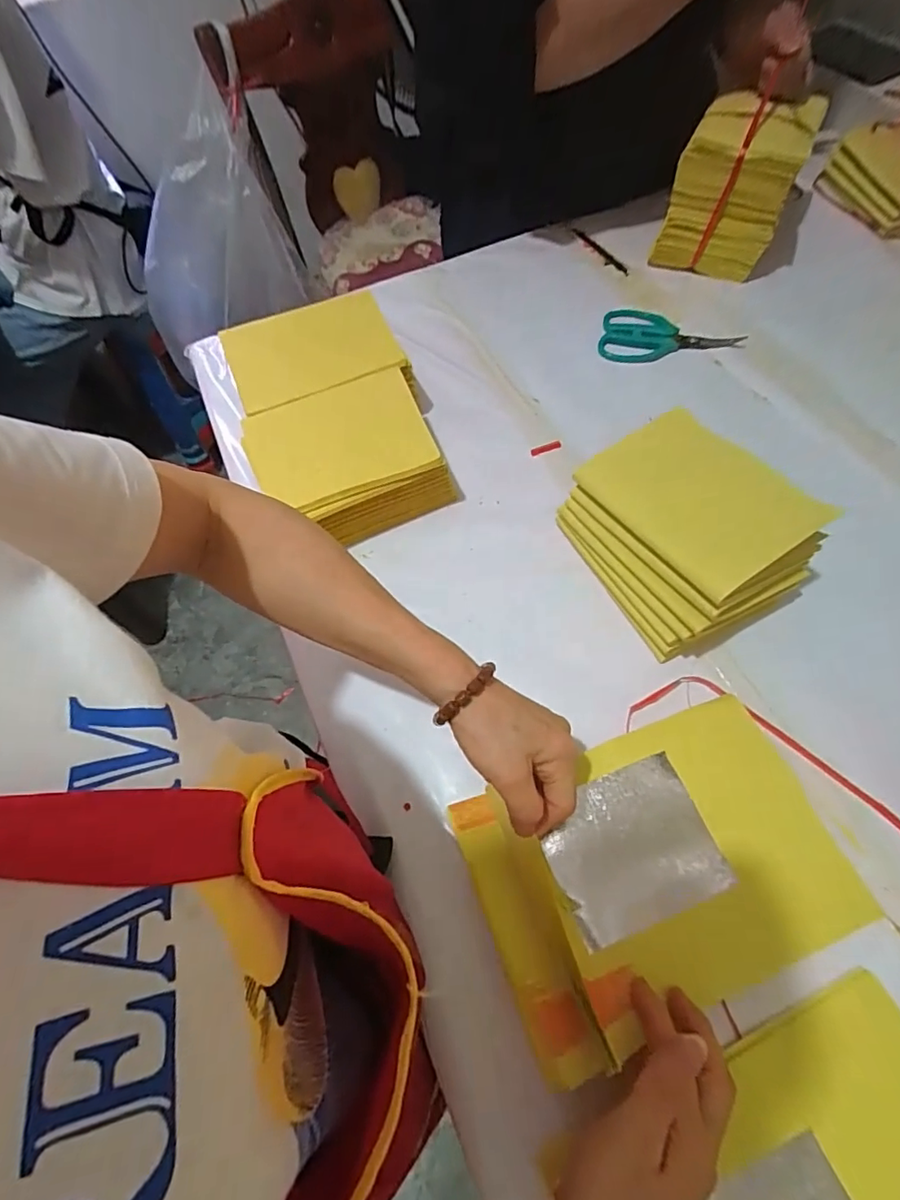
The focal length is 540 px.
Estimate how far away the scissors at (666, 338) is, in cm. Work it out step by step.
Opposite edges: (602, 323), (745, 340)
Actual size across the view ≈ 16.2 cm
Apparent size = √((745 − 602)² + (340 − 323)²) = 144 px
Distance = focal length × actual size ÷ apparent size = 540 × 16.2 ÷ 144 = 60.8 cm
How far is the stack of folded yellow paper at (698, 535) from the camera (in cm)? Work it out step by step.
Opposite edges: (649, 648), (836, 509)
Actual size across the view ≈ 18.6 cm
Apparent size = √((836 − 649)² + (648 − 509)²) = 233 px
Distance = focal length × actual size ÷ apparent size = 540 × 18.6 ÷ 233 = 43.1 cm
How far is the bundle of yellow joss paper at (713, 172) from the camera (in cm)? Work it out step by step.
Opposite edges: (813, 95), (729, 281)
Actual size across the view ≈ 23.9 cm
Apparent size = √((813 − 729)² + (281 − 95)²) = 204 px
Distance = focal length × actual size ÷ apparent size = 540 × 23.9 ÷ 204 = 63.3 cm
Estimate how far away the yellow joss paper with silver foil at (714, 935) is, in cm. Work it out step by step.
Opposite edges: (499, 955), (814, 809)
Actual size across the view ≈ 22.1 cm
Apparent size = √((814 − 499)² + (955 − 809)²) = 347 px
Distance = focal length × actual size ÷ apparent size = 540 × 22.1 ÷ 347 = 34.4 cm
